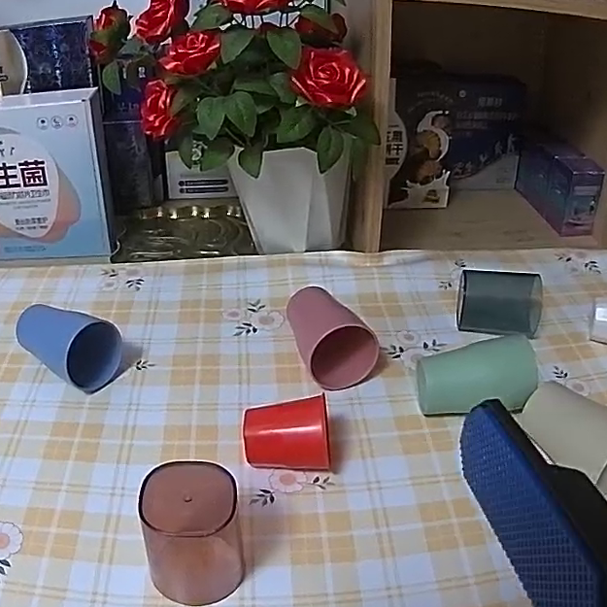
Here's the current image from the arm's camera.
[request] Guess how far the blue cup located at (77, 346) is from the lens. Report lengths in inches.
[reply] The camera is 23 in from the blue cup located at (77, 346).
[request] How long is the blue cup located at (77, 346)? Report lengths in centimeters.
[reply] That's around 11 cm.
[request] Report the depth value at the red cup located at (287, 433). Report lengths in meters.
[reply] Estimated at 0.44 m.
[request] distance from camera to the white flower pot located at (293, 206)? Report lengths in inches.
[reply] 28 in from the camera.
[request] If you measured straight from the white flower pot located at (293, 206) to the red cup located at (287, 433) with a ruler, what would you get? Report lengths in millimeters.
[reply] Looks like 343 mm.
